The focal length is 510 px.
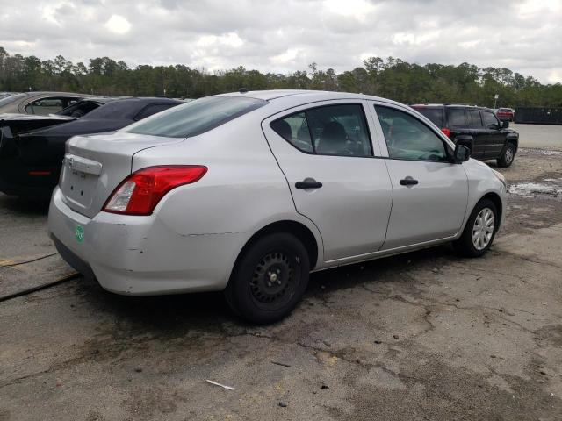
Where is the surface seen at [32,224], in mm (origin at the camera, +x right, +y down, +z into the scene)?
(-3000, 175, 6117)

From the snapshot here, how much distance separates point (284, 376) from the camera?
2.98 meters

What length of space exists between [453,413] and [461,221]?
2723mm

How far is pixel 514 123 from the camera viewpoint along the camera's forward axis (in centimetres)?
5534

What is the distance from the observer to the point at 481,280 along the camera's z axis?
4820mm

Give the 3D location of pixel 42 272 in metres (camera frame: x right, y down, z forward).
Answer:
(-2.12, 0.55, 4.50)

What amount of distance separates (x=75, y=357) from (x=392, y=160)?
2.84m

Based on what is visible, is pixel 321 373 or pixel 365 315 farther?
pixel 365 315

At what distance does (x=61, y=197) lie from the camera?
12.2 feet

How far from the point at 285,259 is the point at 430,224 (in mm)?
1748

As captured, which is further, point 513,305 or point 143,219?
point 513,305

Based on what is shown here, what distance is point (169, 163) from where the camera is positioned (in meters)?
3.05

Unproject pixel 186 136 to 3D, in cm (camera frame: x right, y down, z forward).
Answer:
(-63, -50, 341)

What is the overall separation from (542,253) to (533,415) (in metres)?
3.60

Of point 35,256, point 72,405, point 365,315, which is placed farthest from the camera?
point 35,256

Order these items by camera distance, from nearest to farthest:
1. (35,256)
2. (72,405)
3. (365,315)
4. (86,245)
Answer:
(72,405) < (86,245) < (365,315) < (35,256)

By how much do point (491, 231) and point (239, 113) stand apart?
11.2ft

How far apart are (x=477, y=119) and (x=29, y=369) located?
40.5 feet

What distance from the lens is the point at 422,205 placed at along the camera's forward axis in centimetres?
452

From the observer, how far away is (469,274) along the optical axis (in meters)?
4.96

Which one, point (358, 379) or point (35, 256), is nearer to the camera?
point (358, 379)

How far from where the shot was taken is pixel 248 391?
2816mm

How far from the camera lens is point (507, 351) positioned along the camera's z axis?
3.41 meters
